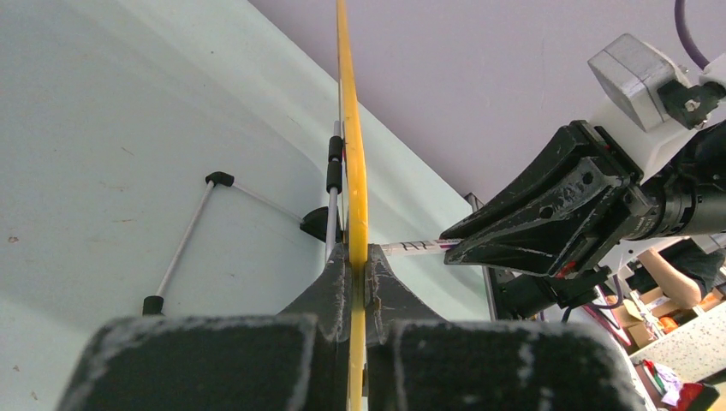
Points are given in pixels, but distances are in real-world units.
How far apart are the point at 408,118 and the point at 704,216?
0.571m

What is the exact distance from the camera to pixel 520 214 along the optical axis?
25.8 centimetres

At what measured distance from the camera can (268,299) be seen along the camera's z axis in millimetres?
292

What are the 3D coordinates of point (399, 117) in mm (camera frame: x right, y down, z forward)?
(70, -184, 768)

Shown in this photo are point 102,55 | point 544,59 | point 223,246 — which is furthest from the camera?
point 544,59

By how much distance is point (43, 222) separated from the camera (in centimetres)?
21.7

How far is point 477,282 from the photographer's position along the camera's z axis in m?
0.589

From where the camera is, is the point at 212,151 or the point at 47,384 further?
the point at 212,151

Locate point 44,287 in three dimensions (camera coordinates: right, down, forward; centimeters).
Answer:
(-17.4, 4.4, 19.8)

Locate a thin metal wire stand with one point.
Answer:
(181, 246)

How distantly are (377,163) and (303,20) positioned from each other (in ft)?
1.059

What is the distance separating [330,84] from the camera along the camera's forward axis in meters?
0.683

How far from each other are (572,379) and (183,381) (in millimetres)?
33

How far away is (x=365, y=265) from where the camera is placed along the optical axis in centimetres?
11.8

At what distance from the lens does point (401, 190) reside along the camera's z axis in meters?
0.612

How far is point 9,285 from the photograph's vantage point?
0.189 meters

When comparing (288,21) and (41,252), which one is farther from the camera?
(288,21)

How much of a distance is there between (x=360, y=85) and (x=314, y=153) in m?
0.316
